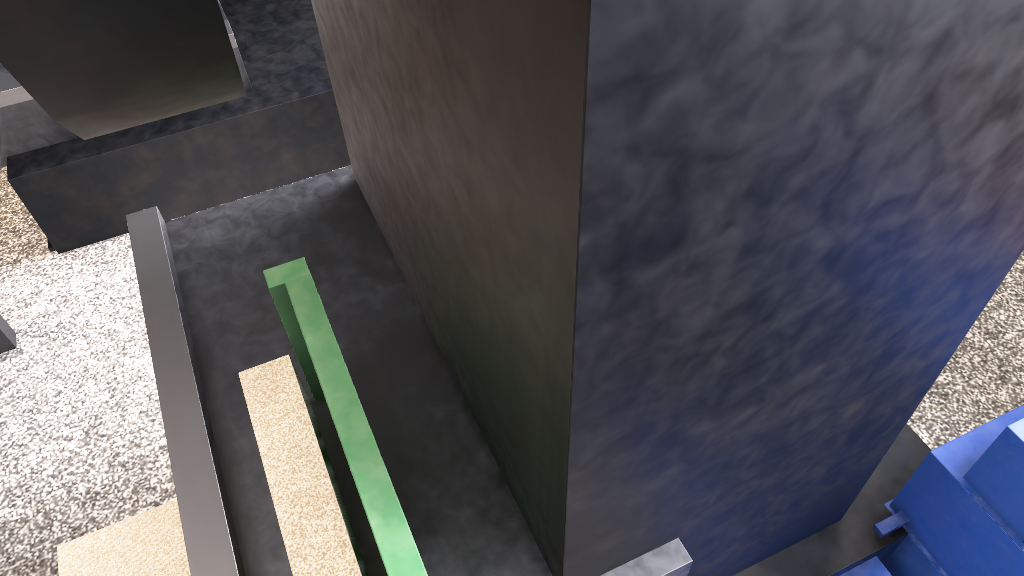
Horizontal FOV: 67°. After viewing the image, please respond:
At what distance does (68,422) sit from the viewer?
2.620 meters

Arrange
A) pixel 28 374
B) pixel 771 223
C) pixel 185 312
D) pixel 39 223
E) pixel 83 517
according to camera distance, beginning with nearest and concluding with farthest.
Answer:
pixel 771 223 → pixel 185 312 → pixel 83 517 → pixel 28 374 → pixel 39 223

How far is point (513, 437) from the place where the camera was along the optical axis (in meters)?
1.319

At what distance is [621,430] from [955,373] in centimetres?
211.4

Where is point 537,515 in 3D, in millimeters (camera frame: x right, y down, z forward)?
(45, 402, 1359)

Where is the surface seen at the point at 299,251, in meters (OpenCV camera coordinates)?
(-0.553, -0.095, 2.000)

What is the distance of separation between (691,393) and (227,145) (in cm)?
262.6

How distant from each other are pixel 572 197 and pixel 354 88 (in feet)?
3.545

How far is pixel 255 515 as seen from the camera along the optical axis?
152.2 centimetres

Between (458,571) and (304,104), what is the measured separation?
2278 millimetres

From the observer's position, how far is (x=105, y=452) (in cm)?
253.9

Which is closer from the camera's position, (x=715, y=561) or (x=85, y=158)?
(x=715, y=561)

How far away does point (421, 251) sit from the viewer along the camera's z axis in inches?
60.98

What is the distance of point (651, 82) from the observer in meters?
0.611

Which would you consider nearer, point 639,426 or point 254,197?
point 639,426

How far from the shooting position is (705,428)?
3.773 ft

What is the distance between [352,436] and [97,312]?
7.226 feet

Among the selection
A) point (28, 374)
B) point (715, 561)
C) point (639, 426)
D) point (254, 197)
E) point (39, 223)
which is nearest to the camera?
point (639, 426)

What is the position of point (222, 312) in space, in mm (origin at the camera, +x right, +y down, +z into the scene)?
(-705, 60, 1872)

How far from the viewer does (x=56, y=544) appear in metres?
2.335

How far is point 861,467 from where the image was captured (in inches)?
66.03

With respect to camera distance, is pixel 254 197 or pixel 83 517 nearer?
pixel 254 197

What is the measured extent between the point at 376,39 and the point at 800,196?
2.444 feet
